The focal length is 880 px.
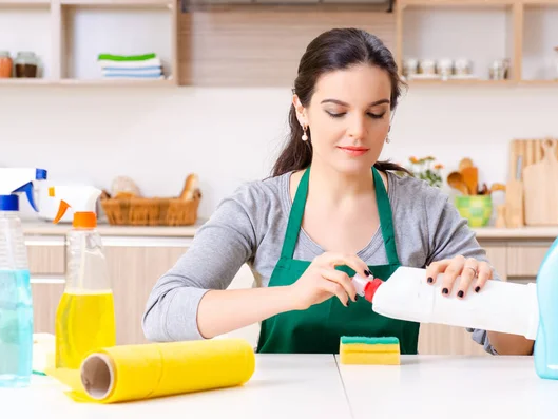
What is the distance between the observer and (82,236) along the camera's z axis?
1238 mm

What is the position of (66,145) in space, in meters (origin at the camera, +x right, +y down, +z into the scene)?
(-1.04, -0.32, 4.31)

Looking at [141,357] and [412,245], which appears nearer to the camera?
[141,357]

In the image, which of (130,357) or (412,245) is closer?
(130,357)

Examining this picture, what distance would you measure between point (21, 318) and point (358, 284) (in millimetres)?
510

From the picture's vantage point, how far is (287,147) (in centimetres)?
218

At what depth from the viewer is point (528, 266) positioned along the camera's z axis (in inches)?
147

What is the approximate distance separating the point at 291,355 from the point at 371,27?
2923 millimetres

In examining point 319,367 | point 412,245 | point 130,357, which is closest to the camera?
point 130,357

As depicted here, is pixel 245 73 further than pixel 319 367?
Yes

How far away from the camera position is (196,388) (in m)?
1.24

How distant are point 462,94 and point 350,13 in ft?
2.21

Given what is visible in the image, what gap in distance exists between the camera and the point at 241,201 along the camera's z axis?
201 centimetres

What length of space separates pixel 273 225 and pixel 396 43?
7.91ft

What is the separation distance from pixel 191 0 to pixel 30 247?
1377 millimetres

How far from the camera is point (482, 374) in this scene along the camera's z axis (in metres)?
1.41

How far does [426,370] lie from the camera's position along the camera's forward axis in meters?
1.44

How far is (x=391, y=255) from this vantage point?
195cm

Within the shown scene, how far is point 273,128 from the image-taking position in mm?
4328

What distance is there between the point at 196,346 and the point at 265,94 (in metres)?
3.16

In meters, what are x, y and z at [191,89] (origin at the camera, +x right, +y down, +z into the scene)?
(-0.43, -0.59, 4.31)

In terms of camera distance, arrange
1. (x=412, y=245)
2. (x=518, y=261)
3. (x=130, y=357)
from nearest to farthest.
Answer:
(x=130, y=357) → (x=412, y=245) → (x=518, y=261)

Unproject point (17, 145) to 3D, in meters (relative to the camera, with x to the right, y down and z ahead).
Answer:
(-1.28, -0.32, 4.31)
